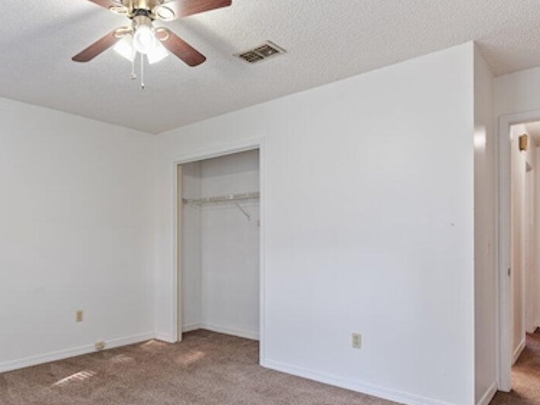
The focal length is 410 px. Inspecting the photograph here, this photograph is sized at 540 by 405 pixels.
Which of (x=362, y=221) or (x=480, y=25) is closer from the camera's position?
(x=480, y=25)

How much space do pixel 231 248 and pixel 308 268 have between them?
6.09ft

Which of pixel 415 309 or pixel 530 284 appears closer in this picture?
pixel 415 309

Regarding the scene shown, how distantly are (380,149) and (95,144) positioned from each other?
114 inches

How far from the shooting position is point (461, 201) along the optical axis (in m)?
2.97

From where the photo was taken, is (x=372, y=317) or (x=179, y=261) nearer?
(x=372, y=317)

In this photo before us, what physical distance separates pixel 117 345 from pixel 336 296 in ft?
8.21

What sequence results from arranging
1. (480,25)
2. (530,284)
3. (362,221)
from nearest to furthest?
(480,25)
(362,221)
(530,284)

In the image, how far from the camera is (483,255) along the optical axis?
310 centimetres

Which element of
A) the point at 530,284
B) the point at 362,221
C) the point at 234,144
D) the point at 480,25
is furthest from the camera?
the point at 530,284

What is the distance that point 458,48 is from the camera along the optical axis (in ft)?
10.0

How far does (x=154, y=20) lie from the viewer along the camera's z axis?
237cm

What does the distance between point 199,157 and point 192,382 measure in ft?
7.74

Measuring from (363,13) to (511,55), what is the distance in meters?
1.34

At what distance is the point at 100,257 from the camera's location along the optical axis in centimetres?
424

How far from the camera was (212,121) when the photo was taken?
4423 mm

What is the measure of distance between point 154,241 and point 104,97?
6.07 feet

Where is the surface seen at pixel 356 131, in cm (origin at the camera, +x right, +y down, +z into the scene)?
(66, -55, 346)

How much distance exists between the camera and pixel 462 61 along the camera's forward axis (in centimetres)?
303

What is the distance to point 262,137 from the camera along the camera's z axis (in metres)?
3.99

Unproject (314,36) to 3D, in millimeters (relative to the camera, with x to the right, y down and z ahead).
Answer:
(263, -1044, 2795)

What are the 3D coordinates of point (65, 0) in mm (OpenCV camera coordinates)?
(-1108, -1080, 2197)

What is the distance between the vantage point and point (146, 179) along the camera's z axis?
4861mm
